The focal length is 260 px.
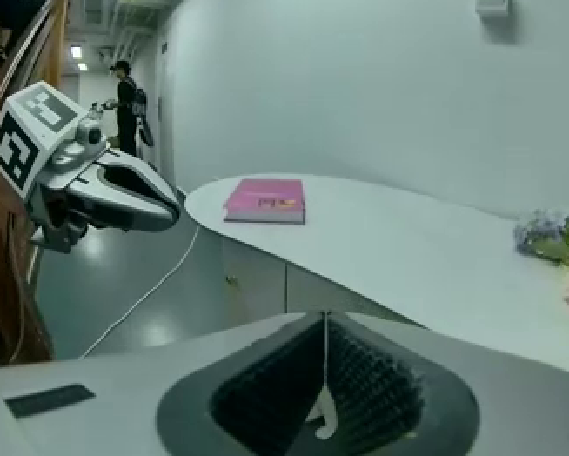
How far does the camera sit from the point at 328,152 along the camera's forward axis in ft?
3.241

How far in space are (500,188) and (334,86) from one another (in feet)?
2.207

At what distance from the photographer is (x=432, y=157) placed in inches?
26.04

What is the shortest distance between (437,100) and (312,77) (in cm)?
54.6

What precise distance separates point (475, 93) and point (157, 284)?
1700 millimetres

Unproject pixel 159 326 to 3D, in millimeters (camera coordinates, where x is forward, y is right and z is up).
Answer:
(1224, -596, -472)

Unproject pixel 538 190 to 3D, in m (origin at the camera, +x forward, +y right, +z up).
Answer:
(0.451, 0.605, 0.065)

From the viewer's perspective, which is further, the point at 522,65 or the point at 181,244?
the point at 181,244

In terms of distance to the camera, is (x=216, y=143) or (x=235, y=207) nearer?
(x=235, y=207)

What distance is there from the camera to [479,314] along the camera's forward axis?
26.5cm

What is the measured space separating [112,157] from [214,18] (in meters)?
1.925

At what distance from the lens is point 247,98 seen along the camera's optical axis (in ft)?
4.500

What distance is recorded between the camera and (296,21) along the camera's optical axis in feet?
3.071

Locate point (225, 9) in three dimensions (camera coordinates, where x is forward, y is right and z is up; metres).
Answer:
(1.403, -0.462, 1.424)

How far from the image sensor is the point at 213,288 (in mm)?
1522

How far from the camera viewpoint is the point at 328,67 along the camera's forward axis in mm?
873

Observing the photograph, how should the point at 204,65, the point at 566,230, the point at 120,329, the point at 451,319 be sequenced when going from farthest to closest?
1. the point at 204,65
2. the point at 120,329
3. the point at 566,230
4. the point at 451,319

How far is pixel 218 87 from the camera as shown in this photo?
1.653m

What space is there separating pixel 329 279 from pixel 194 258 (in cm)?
159.8

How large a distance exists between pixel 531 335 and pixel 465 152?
20.97 inches

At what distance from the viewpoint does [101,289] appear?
1433 mm

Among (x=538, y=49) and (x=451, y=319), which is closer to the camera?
(x=451, y=319)

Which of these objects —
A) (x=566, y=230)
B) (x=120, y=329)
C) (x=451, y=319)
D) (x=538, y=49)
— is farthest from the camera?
(x=120, y=329)
